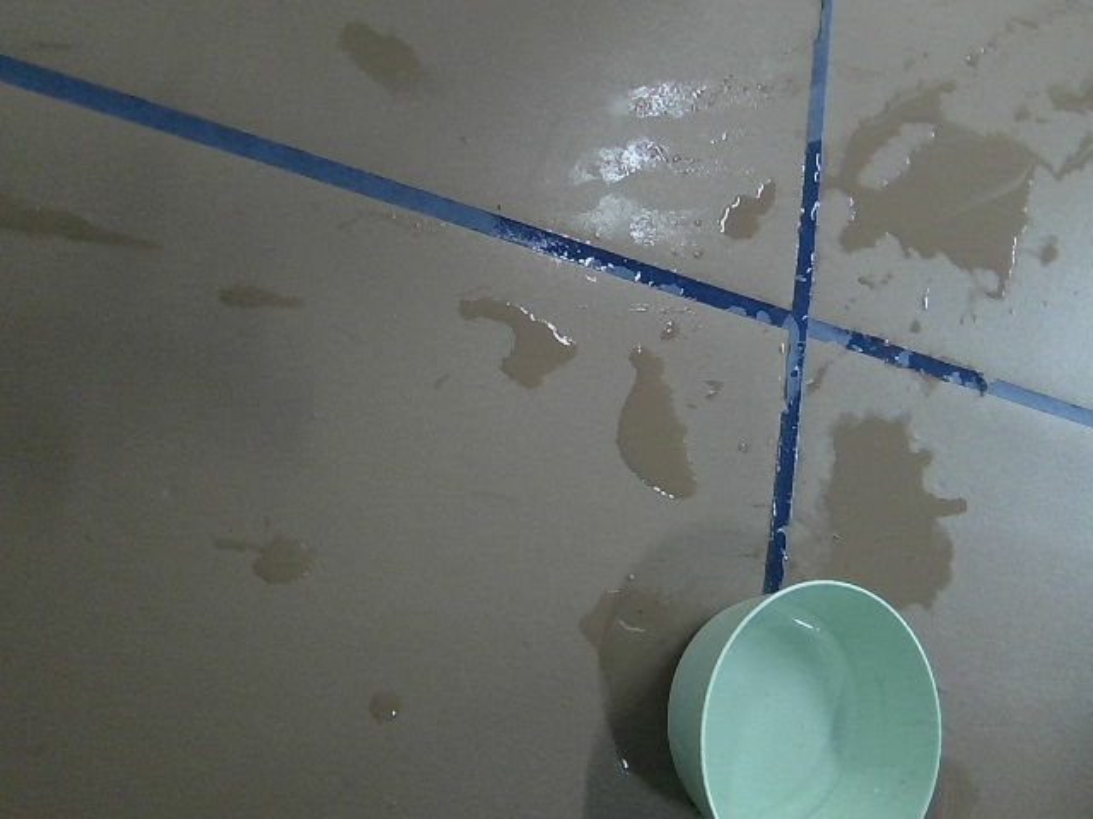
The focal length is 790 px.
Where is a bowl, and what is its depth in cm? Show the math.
Position in the image: (806, 715)
Opposite edges: (670, 699), (936, 699)
Apparent span = 936 − 670 = 266 px
Physical span ≈ 11.7 cm
Distance from the camera = focal length × physical span / apparent span = 790 × 11.7 / 266 = 34.7 cm
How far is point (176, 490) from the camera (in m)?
0.277
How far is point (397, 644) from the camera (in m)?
0.299
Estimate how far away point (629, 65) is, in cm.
37.3
